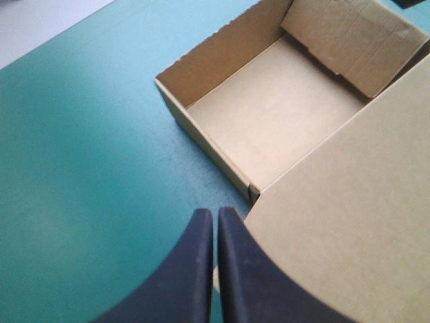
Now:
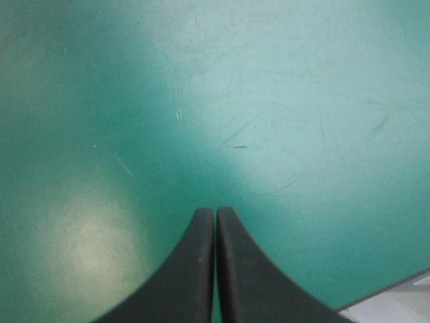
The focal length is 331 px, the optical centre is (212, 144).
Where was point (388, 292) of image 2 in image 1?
out of view
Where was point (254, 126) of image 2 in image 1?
out of view
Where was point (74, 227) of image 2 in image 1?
out of view
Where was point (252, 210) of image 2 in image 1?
out of view
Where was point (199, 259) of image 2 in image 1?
on the gripper
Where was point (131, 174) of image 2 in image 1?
out of view
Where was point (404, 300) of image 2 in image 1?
out of view
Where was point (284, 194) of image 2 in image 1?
out of view
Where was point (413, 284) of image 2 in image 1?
out of view
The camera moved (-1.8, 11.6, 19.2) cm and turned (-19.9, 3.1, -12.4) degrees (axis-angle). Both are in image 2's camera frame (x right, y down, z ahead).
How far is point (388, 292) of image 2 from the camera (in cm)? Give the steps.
In image 1: out of view, so can't triangulate
Estimated depth ≈ 23.7 cm
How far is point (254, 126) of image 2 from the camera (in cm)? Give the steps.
In image 1: out of view, so can't triangulate
Estimated depth ≈ 24.5 cm
